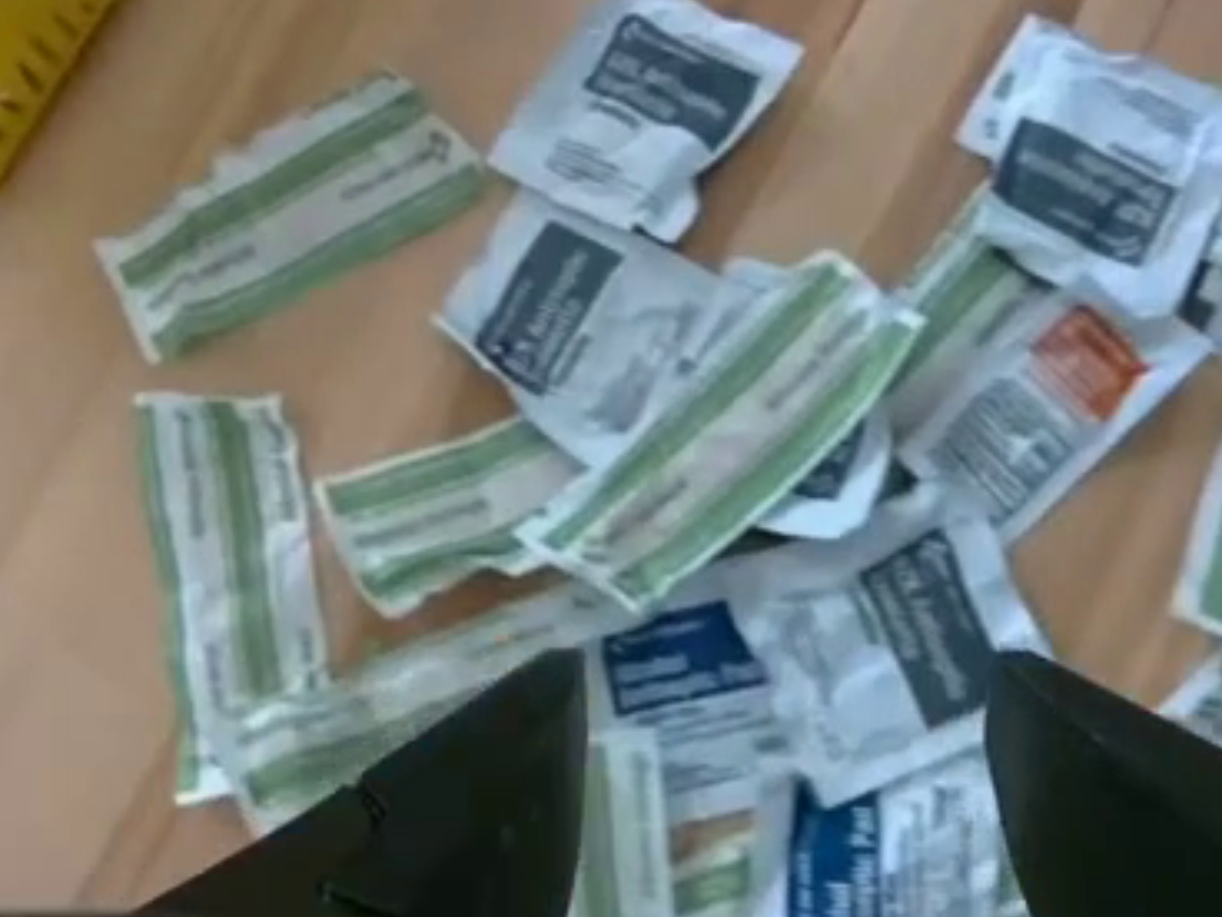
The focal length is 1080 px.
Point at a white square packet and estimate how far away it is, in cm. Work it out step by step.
Location: (662, 81)
Edge pixels: (576, 207), (709, 12)
Size in pixels = √((709 − 576)² + (207 − 12)²) = 236 px
Physical size ≈ 5.4 cm
Depth = focal length × physical size / size in pixels = 1080 × 5.4 / 236 = 24.7 cm
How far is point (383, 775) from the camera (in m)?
0.08
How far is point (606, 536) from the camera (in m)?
0.21
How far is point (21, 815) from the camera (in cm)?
22.4
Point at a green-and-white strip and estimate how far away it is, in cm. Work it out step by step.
Location: (353, 177)
Edge pixels: (119, 298), (450, 128)
Size in pixels = √((450 − 119)² + (298 − 128)²) = 372 px
Physical size ≈ 8.3 cm
Depth = focal length × physical size / size in pixels = 1080 × 8.3 / 372 = 24.1 cm
